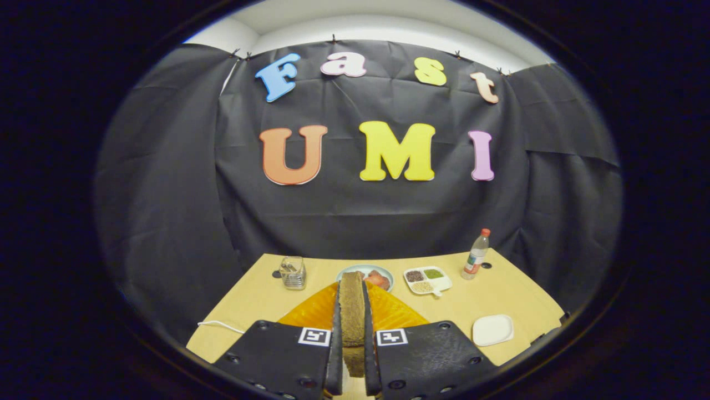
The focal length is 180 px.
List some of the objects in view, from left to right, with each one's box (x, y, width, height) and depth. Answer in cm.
1. orange letter: [260, 125, 67, 60]; 75.9 cm
2. clear glass jar: [279, 256, 27, 34]; 51.5 cm
3. yellow letter: [359, 121, 76, 60]; 76.7 cm
4. white divided tray: [403, 266, 50, 31]; 52.5 cm
5. plastic bottle: [461, 228, 29, 52]; 51.0 cm
6. pink letter: [468, 131, 26, 50]; 78.9 cm

